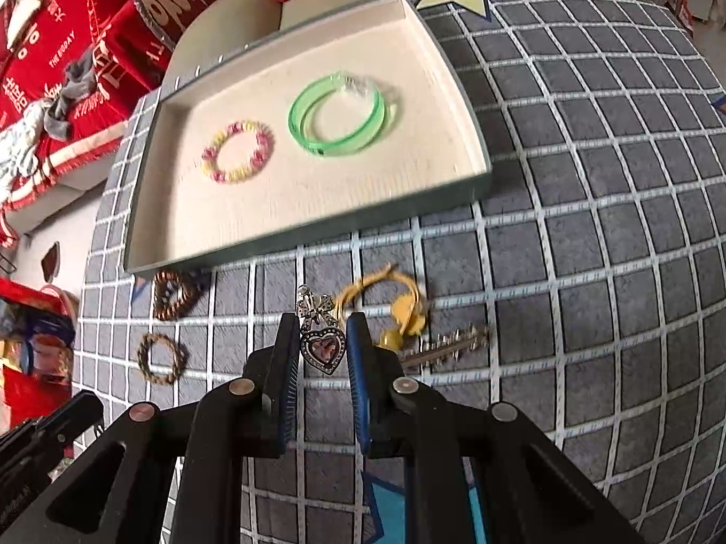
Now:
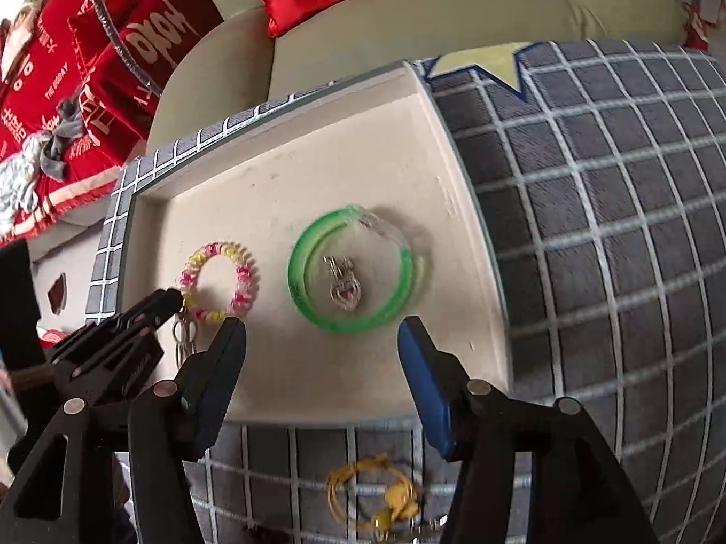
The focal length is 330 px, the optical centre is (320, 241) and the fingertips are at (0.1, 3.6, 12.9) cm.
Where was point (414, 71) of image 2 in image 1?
out of view
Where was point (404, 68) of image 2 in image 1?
out of view
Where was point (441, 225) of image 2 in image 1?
[424, 90]
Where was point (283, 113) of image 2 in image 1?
[296, 29]
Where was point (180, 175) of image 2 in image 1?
[202, 84]
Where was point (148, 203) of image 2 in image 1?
[171, 111]
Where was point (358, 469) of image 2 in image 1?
[363, 285]
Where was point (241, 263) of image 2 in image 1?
[260, 133]
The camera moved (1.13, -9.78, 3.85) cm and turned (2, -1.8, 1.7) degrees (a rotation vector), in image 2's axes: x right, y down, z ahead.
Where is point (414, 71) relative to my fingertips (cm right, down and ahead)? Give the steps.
Same point in image 1: out of view, so can't triangulate
Depth by eye ≈ 19.0 cm
Right of the camera ≈ 6.2 cm
Down from the camera ≈ -11.2 cm
Offset = (right, down, depth) - fingertips = (6.2, -11.2, 19.0) - (0.1, 3.6, 12.9) = (6.1, -14.8, 6.1) cm
Between the fingers? no
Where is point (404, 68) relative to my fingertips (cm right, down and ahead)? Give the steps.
Same point in image 1: out of view, so can't triangulate
Depth by eye ≈ 19.8 cm
Right of the camera ≈ 5.8 cm
Down from the camera ≈ -11.9 cm
Offset = (right, down, depth) - fingertips = (5.8, -11.9, 19.8) - (0.1, 3.6, 12.9) = (5.7, -15.5, 6.9) cm
Between the fingers? no
